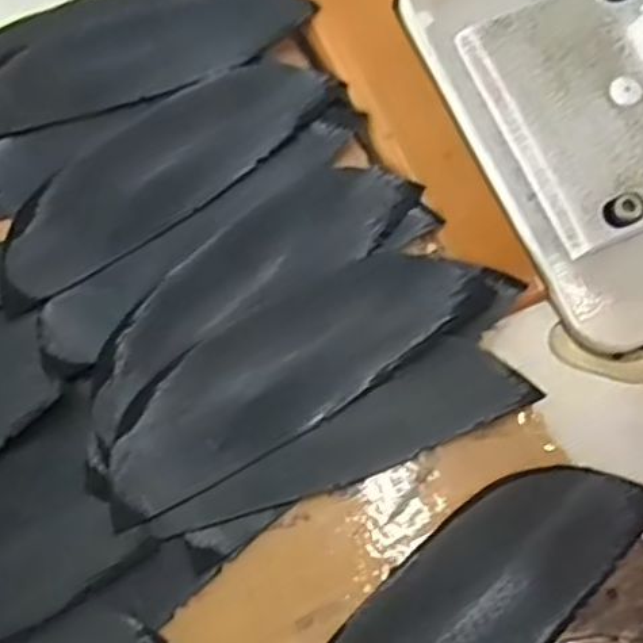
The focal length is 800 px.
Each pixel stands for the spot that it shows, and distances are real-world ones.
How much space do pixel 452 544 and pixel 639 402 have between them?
0.304 ft

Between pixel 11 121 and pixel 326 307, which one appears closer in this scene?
pixel 326 307

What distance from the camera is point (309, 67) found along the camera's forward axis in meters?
0.343

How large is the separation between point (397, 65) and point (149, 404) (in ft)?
0.555

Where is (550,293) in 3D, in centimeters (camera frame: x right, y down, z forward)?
(8.6, -0.9, 30.9)

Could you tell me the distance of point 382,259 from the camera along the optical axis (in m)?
0.305

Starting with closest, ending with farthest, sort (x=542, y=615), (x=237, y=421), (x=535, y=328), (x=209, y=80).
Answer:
(x=542, y=615) → (x=237, y=421) → (x=535, y=328) → (x=209, y=80)

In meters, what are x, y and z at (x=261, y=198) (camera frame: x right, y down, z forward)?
(-0.023, -0.045, 0.316)

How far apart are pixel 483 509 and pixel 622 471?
56 mm

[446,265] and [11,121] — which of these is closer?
[446,265]

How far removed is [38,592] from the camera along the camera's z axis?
0.243 metres

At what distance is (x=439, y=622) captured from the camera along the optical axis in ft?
0.795

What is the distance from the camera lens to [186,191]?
32.1cm

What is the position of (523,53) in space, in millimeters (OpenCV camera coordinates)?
(77, -99, 327)

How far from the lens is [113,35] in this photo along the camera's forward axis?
0.353 meters

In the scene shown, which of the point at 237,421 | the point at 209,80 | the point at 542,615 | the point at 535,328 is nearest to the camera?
the point at 542,615

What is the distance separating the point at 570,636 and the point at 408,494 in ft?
0.226

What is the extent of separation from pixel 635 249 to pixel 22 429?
0.760 ft

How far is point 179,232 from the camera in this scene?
0.312m

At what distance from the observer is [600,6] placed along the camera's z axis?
0.338 meters

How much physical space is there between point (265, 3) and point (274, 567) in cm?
23.0

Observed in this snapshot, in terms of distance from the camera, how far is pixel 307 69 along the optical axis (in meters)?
0.342
